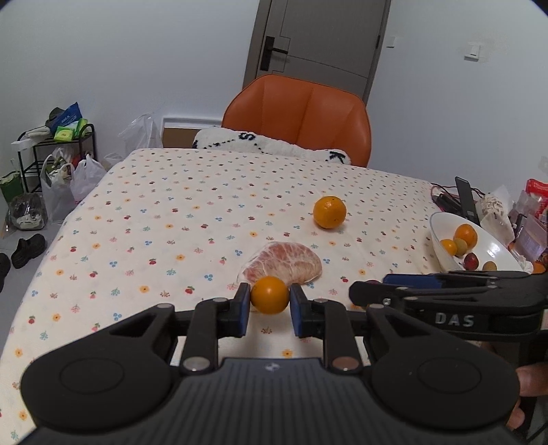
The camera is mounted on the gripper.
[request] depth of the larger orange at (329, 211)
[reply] 28.4 centimetres.
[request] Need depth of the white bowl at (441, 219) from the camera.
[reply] 32.1 centimetres.
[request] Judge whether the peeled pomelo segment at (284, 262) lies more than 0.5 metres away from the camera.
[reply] No.
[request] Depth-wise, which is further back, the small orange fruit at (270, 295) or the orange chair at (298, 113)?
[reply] The orange chair.
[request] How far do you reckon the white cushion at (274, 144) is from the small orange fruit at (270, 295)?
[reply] 64.8 centimetres.
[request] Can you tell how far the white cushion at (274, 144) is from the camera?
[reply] 72.6 centimetres.
